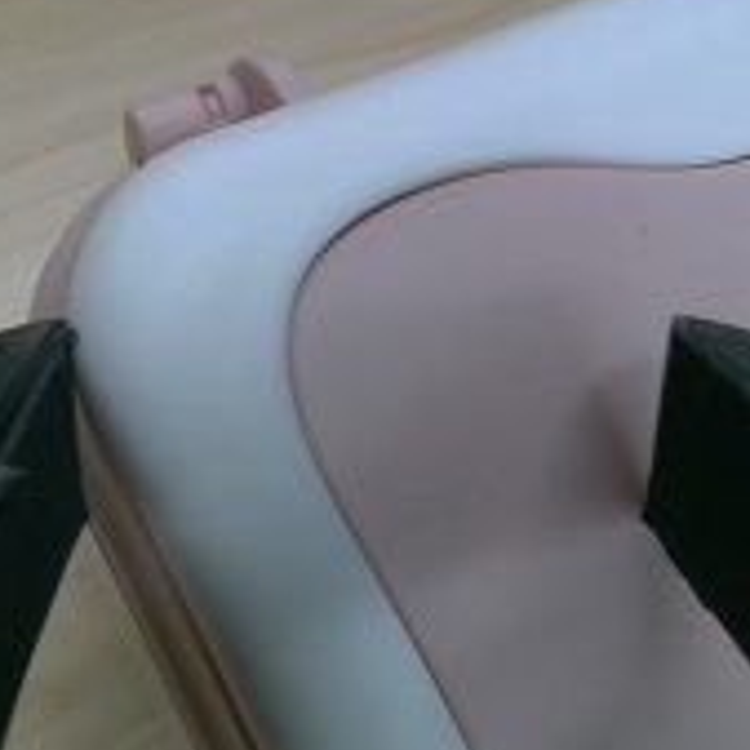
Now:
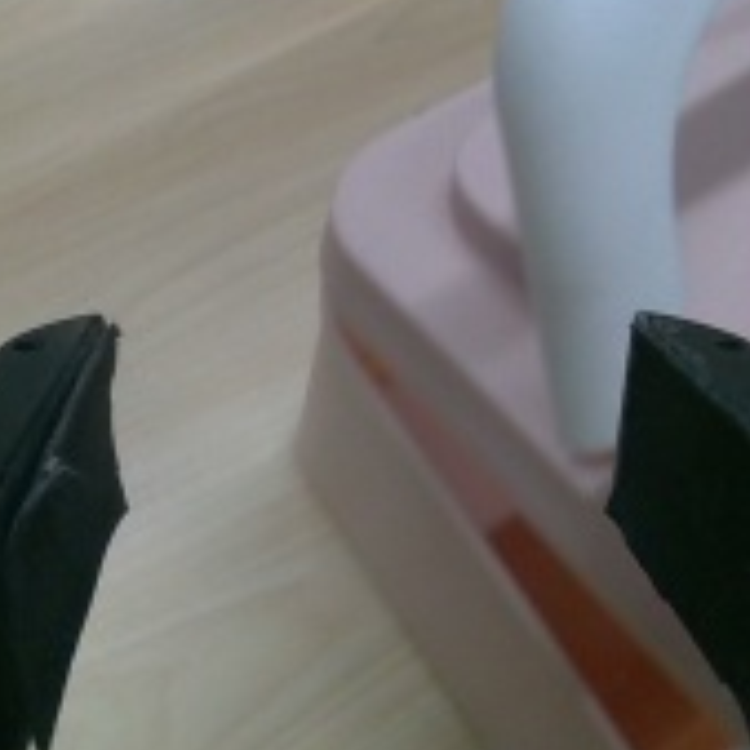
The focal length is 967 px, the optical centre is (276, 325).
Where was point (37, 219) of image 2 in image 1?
out of view
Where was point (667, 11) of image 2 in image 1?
moved
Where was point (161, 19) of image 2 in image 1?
out of view
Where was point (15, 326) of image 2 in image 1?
out of view
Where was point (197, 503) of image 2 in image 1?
out of view
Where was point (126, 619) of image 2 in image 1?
out of view
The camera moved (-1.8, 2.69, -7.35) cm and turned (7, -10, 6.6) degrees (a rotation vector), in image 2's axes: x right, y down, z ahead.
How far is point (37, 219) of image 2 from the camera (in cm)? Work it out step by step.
In image 1: out of view, so can't triangulate
Depth ≈ 33.7 cm
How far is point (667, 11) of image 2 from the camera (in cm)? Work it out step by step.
In image 1: it moved, so can't triangulate
Depth ≈ 13.3 cm
